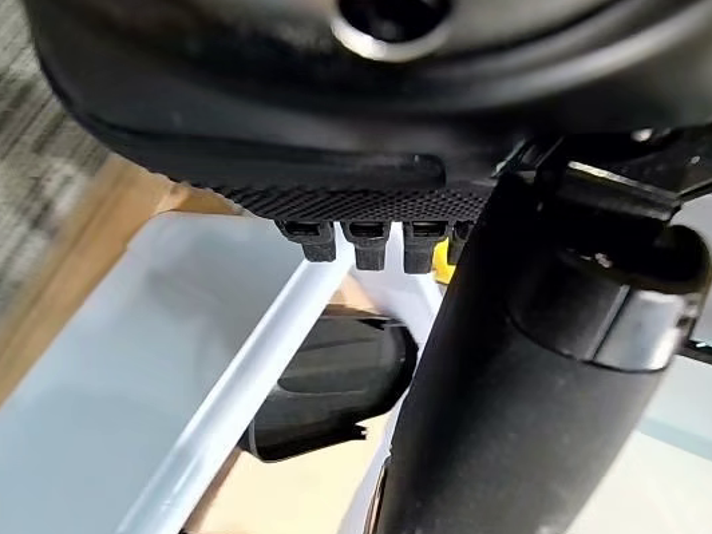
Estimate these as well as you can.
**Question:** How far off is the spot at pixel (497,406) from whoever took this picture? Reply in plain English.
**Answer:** Along the camera's viewing axis, the spot at pixel (497,406) is 6.2 centimeters out.

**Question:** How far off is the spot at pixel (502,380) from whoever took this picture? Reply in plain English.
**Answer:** Along the camera's viewing axis, the spot at pixel (502,380) is 6.0 centimeters out.

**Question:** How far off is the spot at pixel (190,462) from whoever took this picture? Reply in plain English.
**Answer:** Along the camera's viewing axis, the spot at pixel (190,462) is 26.1 centimeters out.

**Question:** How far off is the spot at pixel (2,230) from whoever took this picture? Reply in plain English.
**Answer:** Along the camera's viewing axis, the spot at pixel (2,230) is 53.3 centimeters out.

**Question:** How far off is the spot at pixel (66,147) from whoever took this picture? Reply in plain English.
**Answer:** Along the camera's viewing axis, the spot at pixel (66,147) is 56.2 centimeters out.

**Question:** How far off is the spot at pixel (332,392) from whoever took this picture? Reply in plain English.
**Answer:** Along the camera's viewing axis, the spot at pixel (332,392) is 41.8 centimeters out.

